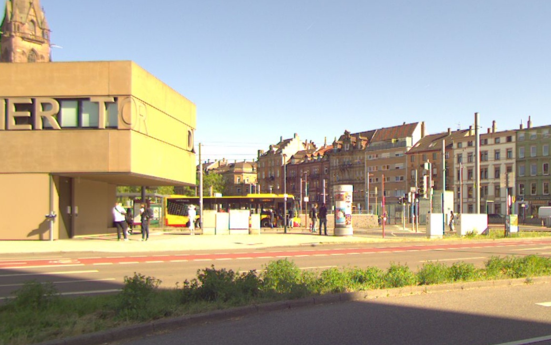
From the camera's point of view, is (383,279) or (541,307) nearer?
(541,307)

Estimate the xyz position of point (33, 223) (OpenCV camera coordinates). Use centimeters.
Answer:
(-1040, 218, 2368)

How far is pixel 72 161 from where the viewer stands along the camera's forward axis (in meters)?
23.6

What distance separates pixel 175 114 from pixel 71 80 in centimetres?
642

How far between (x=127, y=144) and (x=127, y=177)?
574cm

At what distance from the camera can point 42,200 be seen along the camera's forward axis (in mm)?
23728

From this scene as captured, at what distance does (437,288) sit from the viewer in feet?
28.4

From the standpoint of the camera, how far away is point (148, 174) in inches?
1026

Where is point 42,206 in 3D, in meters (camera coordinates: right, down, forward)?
(-10.03, 1.47, 23.72)

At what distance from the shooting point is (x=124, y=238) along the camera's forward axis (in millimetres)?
22793

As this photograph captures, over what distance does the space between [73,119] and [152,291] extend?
1744 cm

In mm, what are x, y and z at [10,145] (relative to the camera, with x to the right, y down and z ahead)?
(-11478, -1076, 24147)

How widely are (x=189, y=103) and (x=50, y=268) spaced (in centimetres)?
2013

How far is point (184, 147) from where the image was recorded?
101ft

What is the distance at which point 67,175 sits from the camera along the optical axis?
25400 mm

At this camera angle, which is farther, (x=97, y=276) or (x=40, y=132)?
(x=40, y=132)

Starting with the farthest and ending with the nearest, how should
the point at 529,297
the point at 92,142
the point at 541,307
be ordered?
the point at 92,142 > the point at 529,297 > the point at 541,307

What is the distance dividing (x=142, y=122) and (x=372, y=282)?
59.4 feet

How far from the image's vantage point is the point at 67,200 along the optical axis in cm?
2553

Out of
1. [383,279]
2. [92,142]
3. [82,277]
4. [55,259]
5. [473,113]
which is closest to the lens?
[383,279]

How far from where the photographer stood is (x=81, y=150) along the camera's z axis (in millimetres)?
23632

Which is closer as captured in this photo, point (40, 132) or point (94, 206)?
point (40, 132)

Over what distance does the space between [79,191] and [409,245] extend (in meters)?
16.1
